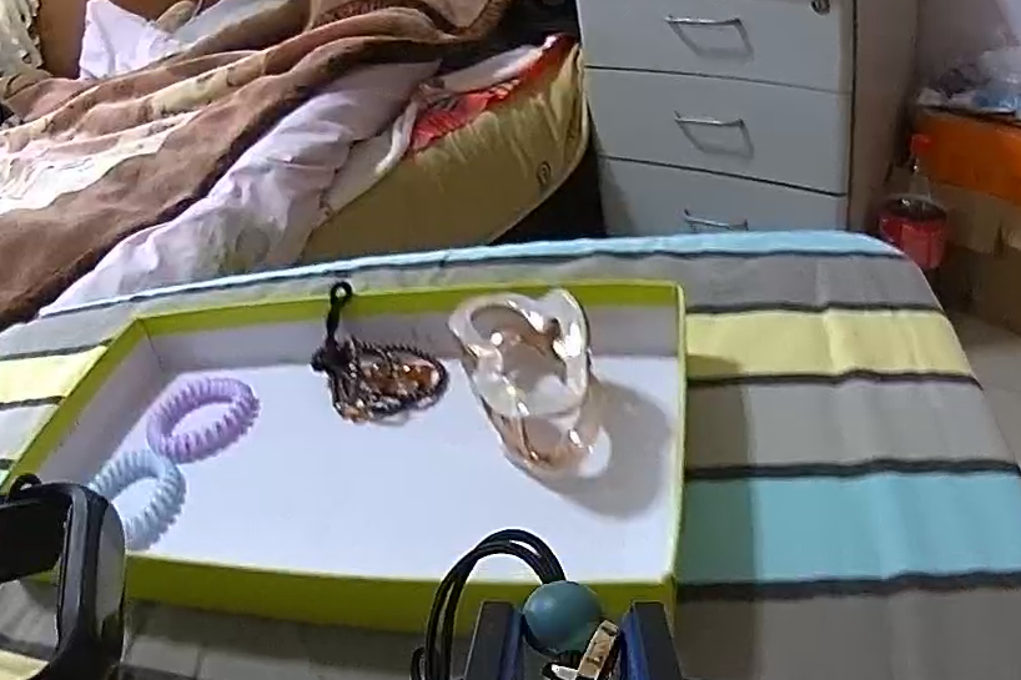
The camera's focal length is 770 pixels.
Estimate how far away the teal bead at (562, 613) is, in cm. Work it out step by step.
True size ≈ 1.3 cm
Edges: (540, 649), (580, 584)
Size in the image = √((580 − 540)² + (649 − 584)²) = 76 px
Depth = focal length × true size ÷ size in the image = 770 × 1.3 ÷ 76 = 13.2 cm
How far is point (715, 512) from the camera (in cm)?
25.9
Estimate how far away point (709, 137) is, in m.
0.97
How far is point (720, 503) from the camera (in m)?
0.26
